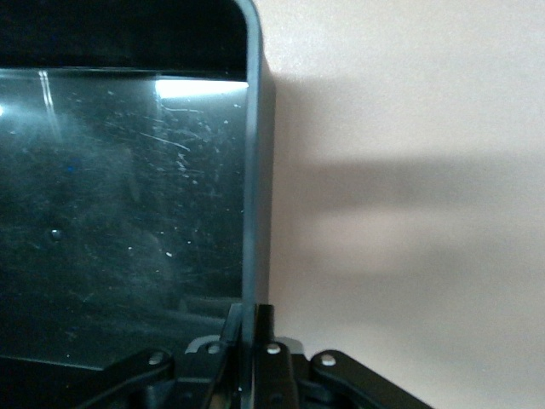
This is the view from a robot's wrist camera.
far object the point at (289, 251) vs the point at (329, 35) - the point at (289, 251)
lens-to-point at (273, 216) distance - 0.207 m
the point at (41, 45) farther than the point at (229, 335) by - 0.035 m
distance from camera to the point at (475, 149) - 0.184 m
distance from the point at (273, 216) to the point at (229, 335) - 0.093 m
the point at (483, 154) distance to camera - 0.184 m
